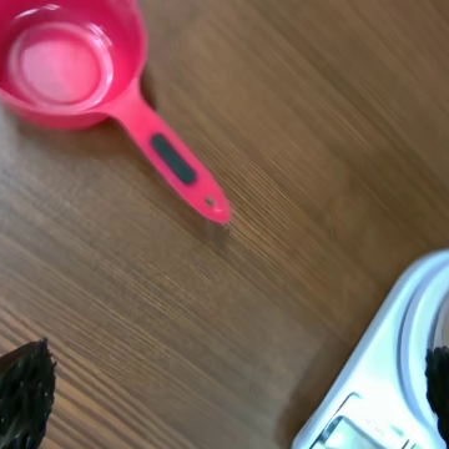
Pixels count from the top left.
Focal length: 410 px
Operator: From the end effector's own viewpoint, up or down to point at the white scale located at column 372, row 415?
Robot: Go down.
Operator: What is the current distance between the fingertips and the pink scoop cup? Give it in m.
Robot: Estimated at 0.23 m.
Operator: how far do the fingers have to go forward to get to the white scale
Give it in m.
Robot: 0.13 m or so.
